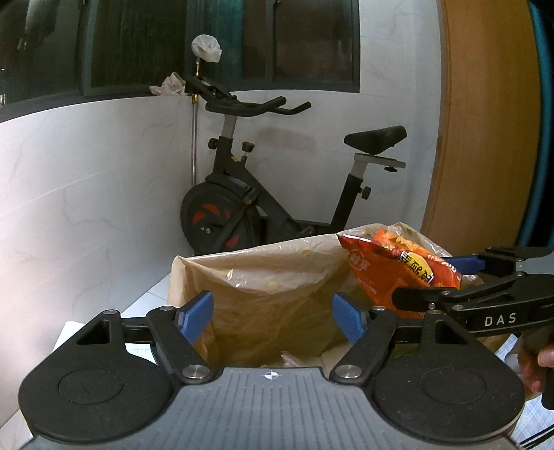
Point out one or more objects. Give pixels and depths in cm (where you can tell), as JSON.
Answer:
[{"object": "orange bag", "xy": [388, 273], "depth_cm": 19.7}, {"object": "tan plastic bag", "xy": [263, 277], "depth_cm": 26.2}, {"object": "wooden door", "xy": [485, 121]}, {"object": "black exercise bike", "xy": [266, 204], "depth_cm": 110.9}]

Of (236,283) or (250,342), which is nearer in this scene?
(236,283)

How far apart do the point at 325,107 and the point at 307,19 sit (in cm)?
54.7

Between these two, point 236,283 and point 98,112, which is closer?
point 236,283

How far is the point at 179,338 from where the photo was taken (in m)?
0.073

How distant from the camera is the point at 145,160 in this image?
108.7cm

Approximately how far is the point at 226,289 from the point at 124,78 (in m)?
1.283

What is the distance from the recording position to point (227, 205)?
1.148 metres

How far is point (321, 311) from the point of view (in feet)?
1.041

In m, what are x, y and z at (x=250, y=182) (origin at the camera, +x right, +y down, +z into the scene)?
(-0.109, -0.199, 1.102)

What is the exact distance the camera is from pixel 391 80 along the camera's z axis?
3.068ft

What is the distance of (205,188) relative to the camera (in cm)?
116.6

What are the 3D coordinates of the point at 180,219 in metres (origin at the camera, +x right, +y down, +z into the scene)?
(-0.534, -0.049, 1.376)

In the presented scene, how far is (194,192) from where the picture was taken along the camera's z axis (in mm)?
1208

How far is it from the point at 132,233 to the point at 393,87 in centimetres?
137.9

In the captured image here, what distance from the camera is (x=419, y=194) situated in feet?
3.486

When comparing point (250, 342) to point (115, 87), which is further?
point (115, 87)

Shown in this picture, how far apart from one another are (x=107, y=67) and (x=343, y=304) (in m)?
1.364
